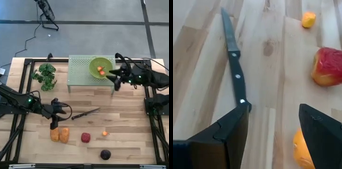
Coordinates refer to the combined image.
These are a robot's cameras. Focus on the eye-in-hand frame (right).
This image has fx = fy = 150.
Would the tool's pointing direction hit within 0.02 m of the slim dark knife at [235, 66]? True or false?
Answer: false
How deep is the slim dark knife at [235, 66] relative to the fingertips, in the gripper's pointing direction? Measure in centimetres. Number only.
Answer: 13.4
